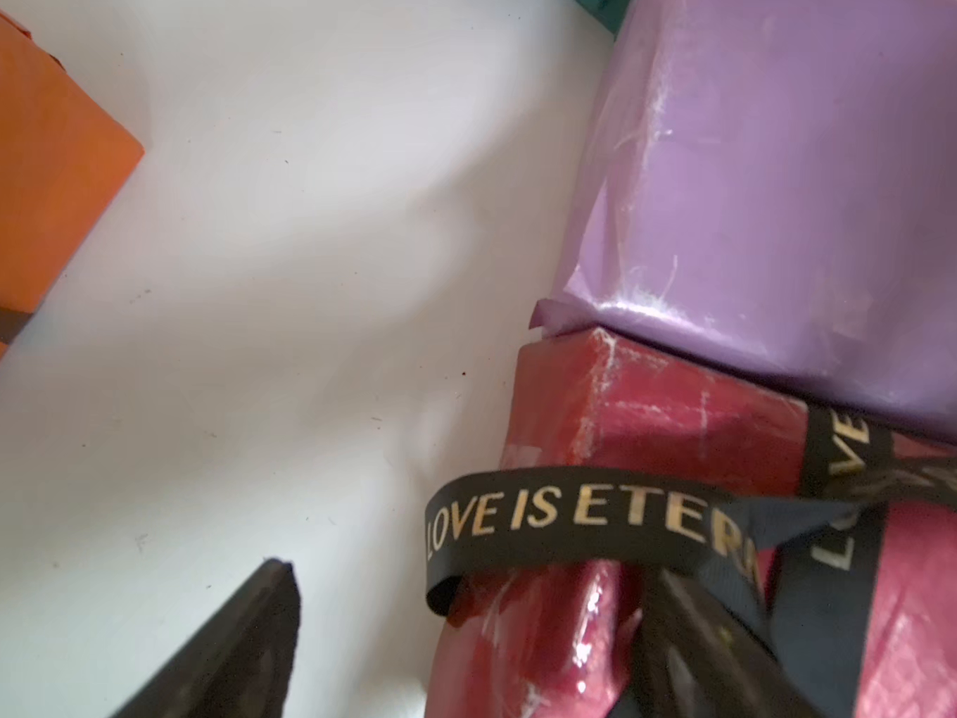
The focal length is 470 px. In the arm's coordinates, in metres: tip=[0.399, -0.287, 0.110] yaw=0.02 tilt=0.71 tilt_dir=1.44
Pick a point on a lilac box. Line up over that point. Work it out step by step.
Lilac box: at (813, 221)
Where the gripper would land: (466, 569)
Gap right in the image ≈ 0.099 m
Gap up in the image ≈ 0.082 m
Image right, in the arm's axes = (cos(yaw), sin(yaw)) = (cos(0.02), sin(0.02)) = (1.000, 0.020)
Image up, in the arm's axes = (-sin(yaw), cos(yaw)) = (-0.020, 1.000)
Move = gap right × image right + gap up × image up = 0.099 × (1.000, 0.020) + 0.082 × (-0.020, 1.000) = (0.097, 0.084) m
Goal = tip + move = (0.399, -0.287) + (0.097, 0.084) = (0.496, -0.203) m
Length of the move = √(0.097² + 0.084²) = 0.128 m
Lined up before the move (within 0.02 m)? 0.128 ≥ 0.02, so no
